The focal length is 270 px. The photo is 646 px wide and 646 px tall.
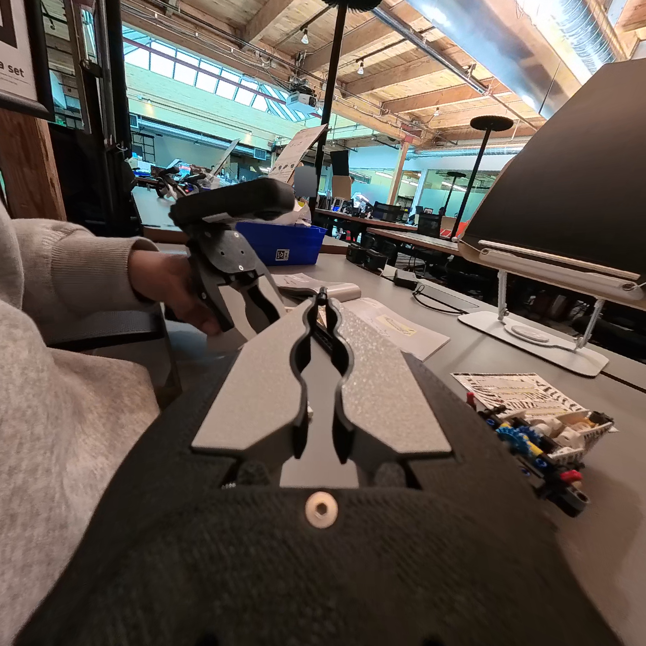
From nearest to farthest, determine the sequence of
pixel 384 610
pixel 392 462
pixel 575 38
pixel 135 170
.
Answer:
pixel 384 610 < pixel 392 462 < pixel 575 38 < pixel 135 170

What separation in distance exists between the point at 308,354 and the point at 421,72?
21.313 ft

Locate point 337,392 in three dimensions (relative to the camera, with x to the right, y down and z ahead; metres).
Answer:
(0.004, 0.020, 0.079)

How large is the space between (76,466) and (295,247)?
639mm

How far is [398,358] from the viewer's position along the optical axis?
0.091 meters

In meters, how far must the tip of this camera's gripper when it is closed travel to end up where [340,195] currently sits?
3.103

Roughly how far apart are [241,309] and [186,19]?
259.70 inches

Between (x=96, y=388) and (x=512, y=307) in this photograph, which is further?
(x=512, y=307)

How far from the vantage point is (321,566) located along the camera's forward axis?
0.142ft

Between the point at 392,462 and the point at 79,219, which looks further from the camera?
the point at 79,219

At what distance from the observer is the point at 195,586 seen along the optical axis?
4.1 centimetres

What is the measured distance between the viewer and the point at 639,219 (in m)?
0.365

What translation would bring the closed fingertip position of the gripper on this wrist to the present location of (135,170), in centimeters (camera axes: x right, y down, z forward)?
(-278.5, -224.7, 386.4)

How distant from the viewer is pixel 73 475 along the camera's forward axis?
0.135 meters

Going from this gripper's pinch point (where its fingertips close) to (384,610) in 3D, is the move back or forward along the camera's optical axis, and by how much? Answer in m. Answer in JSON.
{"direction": "back", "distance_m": 0.114}

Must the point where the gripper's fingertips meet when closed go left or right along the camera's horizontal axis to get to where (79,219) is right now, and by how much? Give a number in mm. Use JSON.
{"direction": "left", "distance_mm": 1680}

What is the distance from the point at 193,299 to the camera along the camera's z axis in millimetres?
264

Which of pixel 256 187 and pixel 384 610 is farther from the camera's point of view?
pixel 256 187

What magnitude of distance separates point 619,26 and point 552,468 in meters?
5.277

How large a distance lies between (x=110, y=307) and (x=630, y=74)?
0.892 m

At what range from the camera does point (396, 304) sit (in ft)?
1.923

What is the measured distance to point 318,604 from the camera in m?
0.040

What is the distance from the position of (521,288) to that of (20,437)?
2.276 metres

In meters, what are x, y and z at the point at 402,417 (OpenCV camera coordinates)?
(0.021, 0.025, 0.072)

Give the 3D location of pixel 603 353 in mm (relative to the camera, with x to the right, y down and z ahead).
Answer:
(539, 58, 522)

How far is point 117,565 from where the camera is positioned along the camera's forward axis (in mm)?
43

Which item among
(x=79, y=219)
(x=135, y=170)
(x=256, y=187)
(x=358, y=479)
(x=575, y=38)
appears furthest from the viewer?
(x=135, y=170)
